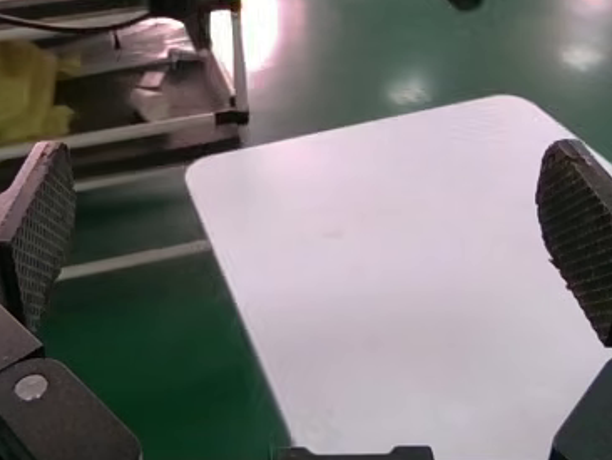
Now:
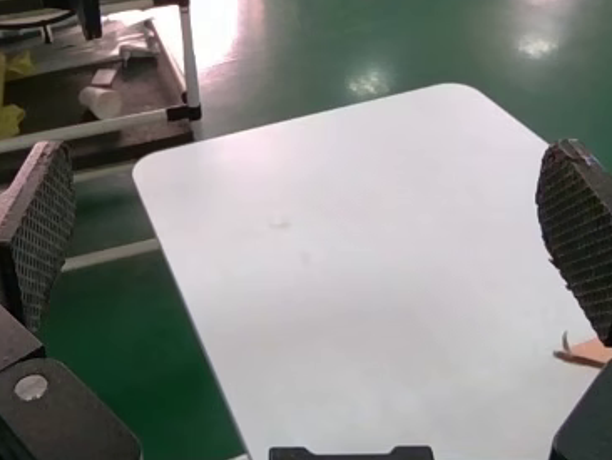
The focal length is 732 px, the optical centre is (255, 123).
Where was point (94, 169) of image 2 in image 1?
[144, 171]
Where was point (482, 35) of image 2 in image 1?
[528, 46]
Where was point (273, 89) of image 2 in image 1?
[317, 95]
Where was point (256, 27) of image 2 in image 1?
[299, 33]
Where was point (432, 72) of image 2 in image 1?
[477, 83]
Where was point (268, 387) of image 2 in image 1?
[319, 393]
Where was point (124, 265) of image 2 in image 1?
[171, 265]
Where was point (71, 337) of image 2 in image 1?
[112, 335]
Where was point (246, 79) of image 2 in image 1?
[289, 85]
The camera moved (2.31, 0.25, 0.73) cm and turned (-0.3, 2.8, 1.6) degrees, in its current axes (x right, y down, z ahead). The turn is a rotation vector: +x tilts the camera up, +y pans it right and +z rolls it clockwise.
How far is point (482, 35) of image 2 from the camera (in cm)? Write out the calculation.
Same point in image 1: (528, 46)
Lens distortion: small
With the camera's turn undone = (528, 46) rotated by (0.3, -2.8, -1.6) degrees = (486, 36)
Shift in x = 486 - 482 = 4 px, too small to triangulate
Estimated depth: about 272.7 cm
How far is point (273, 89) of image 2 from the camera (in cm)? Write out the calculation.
Same point in image 1: (317, 95)
Lens distortion: small
With the camera's turn undone = (317, 95) rotated by (0.3, -2.8, -1.6) degrees = (280, 90)
Shift in x = 280 - 273 = 7 px, too small to triangulate
Estimated depth: about 244.7 cm
